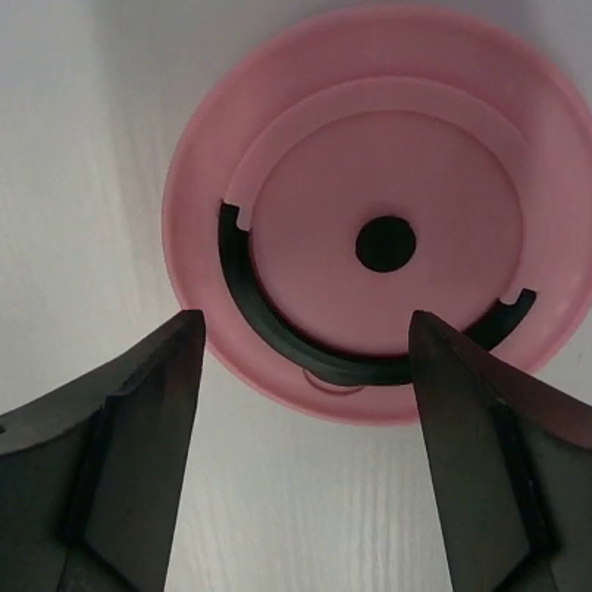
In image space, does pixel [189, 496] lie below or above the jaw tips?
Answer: Below
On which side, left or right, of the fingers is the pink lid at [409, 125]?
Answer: Right
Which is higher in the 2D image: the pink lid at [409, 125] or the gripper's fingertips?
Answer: The pink lid at [409, 125]
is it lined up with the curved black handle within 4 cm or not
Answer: Yes
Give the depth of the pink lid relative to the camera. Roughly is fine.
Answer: About 15 cm
